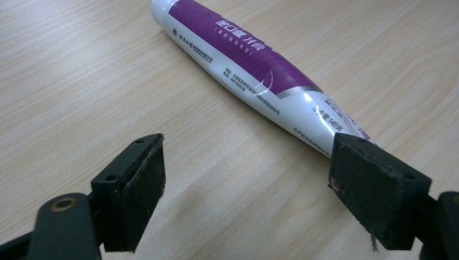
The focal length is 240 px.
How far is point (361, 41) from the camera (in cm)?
17.9
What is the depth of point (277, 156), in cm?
13.4
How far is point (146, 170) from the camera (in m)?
0.08
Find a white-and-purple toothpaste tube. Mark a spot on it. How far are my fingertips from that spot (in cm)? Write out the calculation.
Where the fingertips would meet: pixel (249, 145), depth ≈ 11.4 cm
White-and-purple toothpaste tube: pixel (246, 65), depth ≈ 13.9 cm
Ahead = object depth - fingertip depth = 13.9 - 11.4 = 2.5 cm
Right of the fingertips ≈ 0.0 cm
Down from the fingertips ≈ -4.6 cm
Straight-line distance = √(ahead² + right² + down²) = √(2.5² + 0.0² + (-4.6)²) = 5.2 cm
